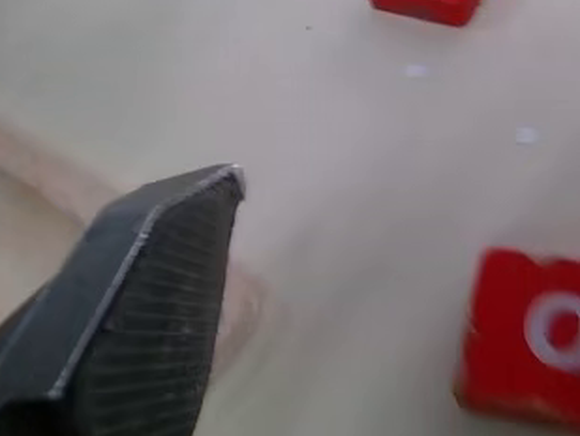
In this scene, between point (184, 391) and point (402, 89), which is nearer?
point (184, 391)

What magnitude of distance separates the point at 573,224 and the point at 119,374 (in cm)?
10.4

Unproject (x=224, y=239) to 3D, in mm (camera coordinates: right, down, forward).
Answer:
(-8, 3, 101)

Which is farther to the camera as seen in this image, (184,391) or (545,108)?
(545,108)

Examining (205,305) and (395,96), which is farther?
(395,96)

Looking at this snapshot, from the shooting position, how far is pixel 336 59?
0.623 ft

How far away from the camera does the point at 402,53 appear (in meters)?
0.185

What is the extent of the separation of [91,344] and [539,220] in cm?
10.6

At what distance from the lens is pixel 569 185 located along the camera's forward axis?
0.149 m

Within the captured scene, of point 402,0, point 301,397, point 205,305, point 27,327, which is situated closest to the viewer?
point 27,327

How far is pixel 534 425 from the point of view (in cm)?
12.6

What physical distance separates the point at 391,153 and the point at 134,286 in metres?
0.106

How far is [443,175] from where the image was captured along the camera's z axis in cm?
16.1

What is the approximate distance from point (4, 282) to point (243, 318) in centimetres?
5.8

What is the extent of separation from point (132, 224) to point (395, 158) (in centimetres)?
10.0

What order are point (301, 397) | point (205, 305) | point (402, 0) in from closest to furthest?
point (205, 305) < point (301, 397) < point (402, 0)

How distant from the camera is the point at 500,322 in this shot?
128 millimetres

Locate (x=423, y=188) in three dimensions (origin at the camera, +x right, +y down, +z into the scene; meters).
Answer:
(0.029, -0.006, 0.161)

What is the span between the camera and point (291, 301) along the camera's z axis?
0.507ft

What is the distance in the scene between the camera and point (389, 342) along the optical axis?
14.3 centimetres

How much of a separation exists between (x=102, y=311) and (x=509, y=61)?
5.36 inches

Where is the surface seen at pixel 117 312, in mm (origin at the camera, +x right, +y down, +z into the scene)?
(-15, 8, 68)

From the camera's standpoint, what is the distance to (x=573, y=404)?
118 millimetres
